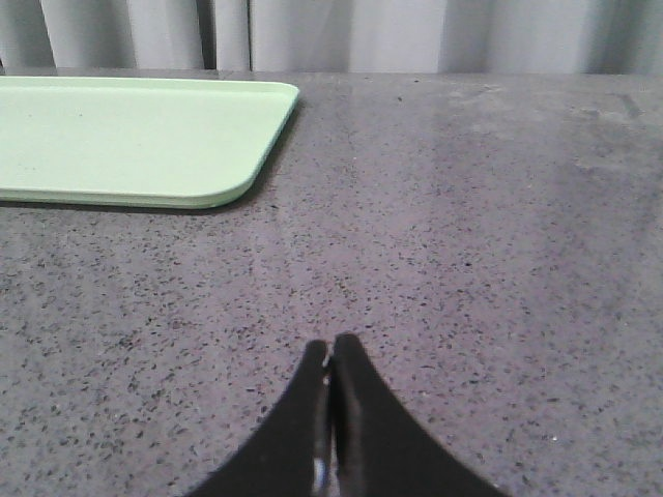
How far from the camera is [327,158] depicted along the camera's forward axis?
385mm

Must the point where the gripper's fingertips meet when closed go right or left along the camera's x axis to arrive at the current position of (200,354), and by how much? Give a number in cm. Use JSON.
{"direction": "left", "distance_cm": 5.5}

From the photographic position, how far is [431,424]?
0.588ft

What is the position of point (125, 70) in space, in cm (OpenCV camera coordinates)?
(-24.9, -20.4, 63.2)

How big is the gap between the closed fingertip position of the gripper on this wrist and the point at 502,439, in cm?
8.8

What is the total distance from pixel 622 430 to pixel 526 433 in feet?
0.108

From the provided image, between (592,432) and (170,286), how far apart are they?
0.187 meters

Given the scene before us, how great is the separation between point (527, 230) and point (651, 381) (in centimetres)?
11.4

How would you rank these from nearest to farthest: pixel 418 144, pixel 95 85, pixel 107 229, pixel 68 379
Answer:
pixel 68 379 < pixel 107 229 < pixel 418 144 < pixel 95 85

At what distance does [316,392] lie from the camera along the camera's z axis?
0.088m

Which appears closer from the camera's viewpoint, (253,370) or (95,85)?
(253,370)

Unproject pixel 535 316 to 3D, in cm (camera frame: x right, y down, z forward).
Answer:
(9.1, 3.5, 22.7)

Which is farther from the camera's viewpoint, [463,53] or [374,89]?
[463,53]

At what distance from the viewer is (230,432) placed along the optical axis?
0.579 ft

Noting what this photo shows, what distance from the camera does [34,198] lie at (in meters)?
0.315

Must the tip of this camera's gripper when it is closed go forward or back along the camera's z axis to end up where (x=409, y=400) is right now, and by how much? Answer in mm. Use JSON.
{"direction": "forward", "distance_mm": 71}

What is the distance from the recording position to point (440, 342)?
21.3 centimetres

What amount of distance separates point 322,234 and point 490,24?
43.6 cm

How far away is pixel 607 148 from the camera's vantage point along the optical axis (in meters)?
0.397

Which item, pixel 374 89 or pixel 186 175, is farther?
pixel 374 89

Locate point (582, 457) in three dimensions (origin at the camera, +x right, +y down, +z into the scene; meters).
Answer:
(0.083, 0.072, 0.168)

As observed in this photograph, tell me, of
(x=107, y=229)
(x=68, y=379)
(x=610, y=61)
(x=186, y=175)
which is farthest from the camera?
(x=610, y=61)

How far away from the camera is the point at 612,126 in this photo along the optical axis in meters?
0.439

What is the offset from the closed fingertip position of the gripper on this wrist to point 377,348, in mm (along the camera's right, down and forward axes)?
(17, 14, 94)

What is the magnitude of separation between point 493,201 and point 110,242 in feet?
0.752

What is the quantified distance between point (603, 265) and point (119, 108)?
0.428 metres

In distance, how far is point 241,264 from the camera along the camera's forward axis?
10.39 inches
